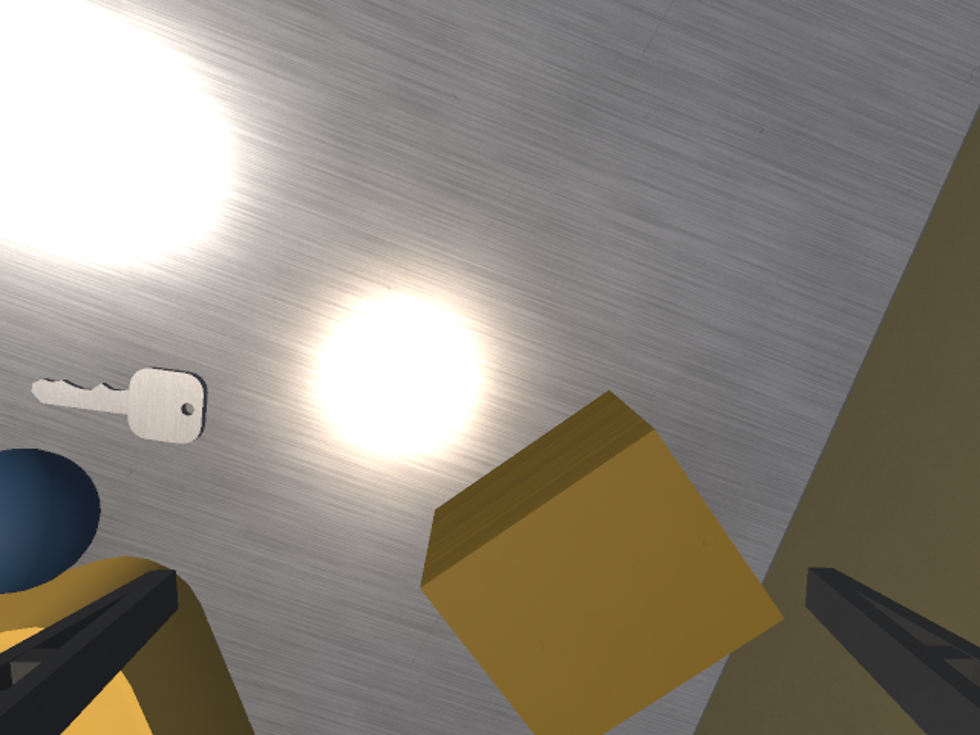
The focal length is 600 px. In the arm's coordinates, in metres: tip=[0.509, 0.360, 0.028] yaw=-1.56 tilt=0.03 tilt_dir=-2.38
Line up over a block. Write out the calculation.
Block: pixel (590, 574)
Going straight down, the gripper lands at: (485, 441)
Gap right in the picture ≈ 0.025 m
Gap up in the picture ≈ -0.019 m
Picture right, in the arm's axes = (cos(yaw), sin(yaw)) = (cos(-1.56), sin(-1.56)) = (0.011, -1.000)
Picture up, in the arm's axes = (-sin(yaw), cos(yaw)) = (1.000, 0.011)
Move = gap right · picture right + gap up · picture up = 0.025 · (0.011, -1.000) + (-0.019) · (1.000, 0.011) = (-0.019, -0.025) m
Goal = tip + move = (0.509, 0.360) + (-0.019, -0.025) = (0.490, 0.335) m
Distance to move = √((-0.019)² + (-0.025)²) = 0.031 m
Already lined up (within 0.02 m)? 0.031 ≥ 0.02, so no
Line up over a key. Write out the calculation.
Key: pixel (143, 401)
Going straight down, the gripper lands at: (485, 441)
Gap right in the picture ≈ -0.105 m
Gap up in the picture ≈ 0.014 m
Picture right, in the arm's axes = (cos(yaw), sin(yaw)) = (cos(-1.56), sin(-1.56)) = (0.011, -1.000)
Picture up, in the arm's axes = (-sin(yaw), cos(yaw)) = (1.000, 0.011)
Move = gap right · picture right + gap up · picture up = -0.105 · (0.011, -1.000) + 0.014 · (1.000, 0.011) = (0.013, 0.105) m
Goal = tip + move = (0.509, 0.360) + (0.013, 0.105) = (0.522, 0.465) m
Distance to move = √(0.013² + 0.105²) = 0.106 m
Already lined up (within 0.02 m)? 0.106 ≥ 0.02, so no
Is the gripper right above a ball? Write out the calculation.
Ball: pixel (43, 516)
Going straight down, the gripper lands at: (485, 441)
Gap right in the picture ≈ -0.117 m
Gap up in the picture ≈ -0.011 m
Picture right, in the arm's axes = (cos(yaw), sin(yaw)) = (cos(-1.56), sin(-1.56)) = (0.011, -1.000)
Picture up, in the arm's axes = (-sin(yaw), cos(yaw)) = (1.000, 0.011)
Move = gap right · picture right + gap up · picture up = -0.117 · (0.011, -1.000) + (-0.011) · (1.000, 0.011) = (-0.012, 0.117) m
Goal = tip + move = (0.509, 0.360) + (-0.012, 0.117) = (0.497, 0.477) m
Distance to move = √((-0.012)² + 0.117²) = 0.118 m
Lined up (within 0.02 m)? 0.118 ≥ 0.02, so no
